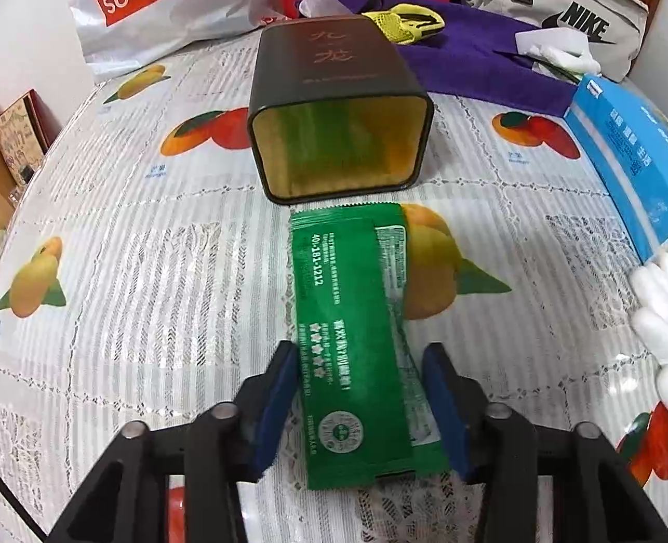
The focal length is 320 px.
distance the green foil packet at 360,339 and the spot at 314,298 2.3 centimetres
How far does the camera sit from the spot at 314,298? 11.7 centimetres
Please tell me the depth of the green foil packet at 360,339 as seen from the camera. 11.0 centimetres
Verify: the fruit-print tablecloth at 132,282 has smaller depth from the camera than the dark tin box at 340,115. No
Give me the range from the camera to the spot at 342,182. 15.7 centimetres
Guess how far the spot at 387,332 is from the lens. 11.1 centimetres
